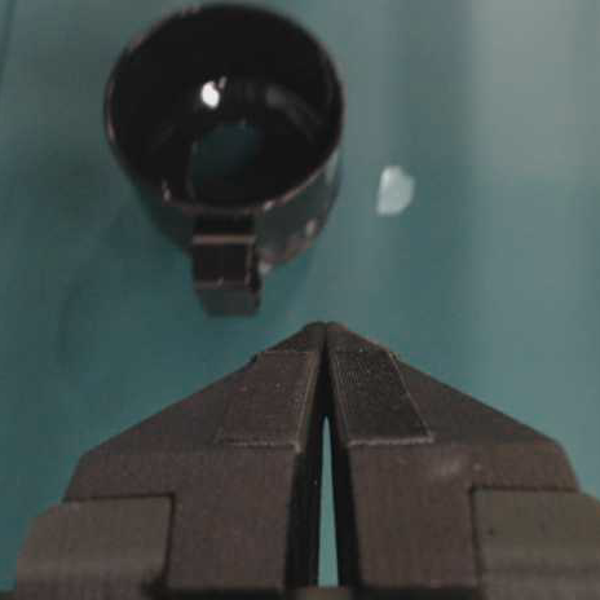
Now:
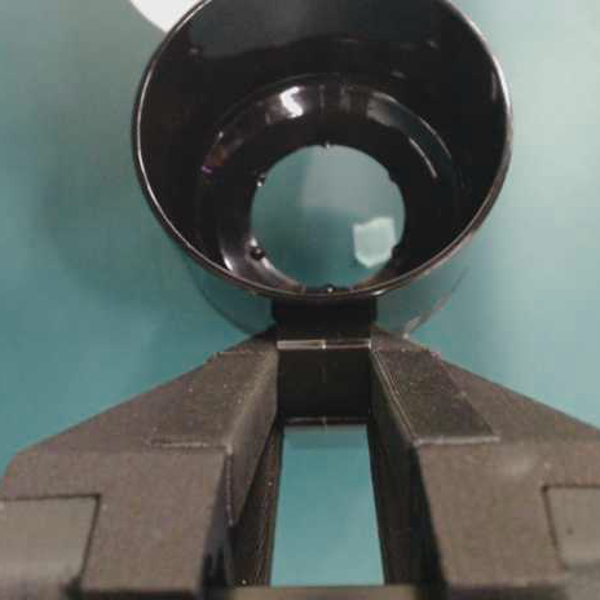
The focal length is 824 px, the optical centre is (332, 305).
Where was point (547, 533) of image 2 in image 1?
on the gripper
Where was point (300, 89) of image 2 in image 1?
out of view
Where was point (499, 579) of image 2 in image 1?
on the gripper
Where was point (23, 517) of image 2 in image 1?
on the gripper
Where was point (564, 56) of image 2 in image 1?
out of view
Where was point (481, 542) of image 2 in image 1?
on the gripper
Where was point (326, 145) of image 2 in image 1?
out of view
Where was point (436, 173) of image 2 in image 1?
out of view
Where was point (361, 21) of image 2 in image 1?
out of view
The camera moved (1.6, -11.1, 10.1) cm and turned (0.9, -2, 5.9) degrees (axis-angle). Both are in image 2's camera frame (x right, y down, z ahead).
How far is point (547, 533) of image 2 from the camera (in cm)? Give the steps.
Same point in image 1: it moves with the camera, so can't triangulate
Depth by eye ≈ 8.2 cm
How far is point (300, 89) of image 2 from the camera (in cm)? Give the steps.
Same point in image 1: out of view, so can't triangulate
Depth by eye ≈ 19.0 cm
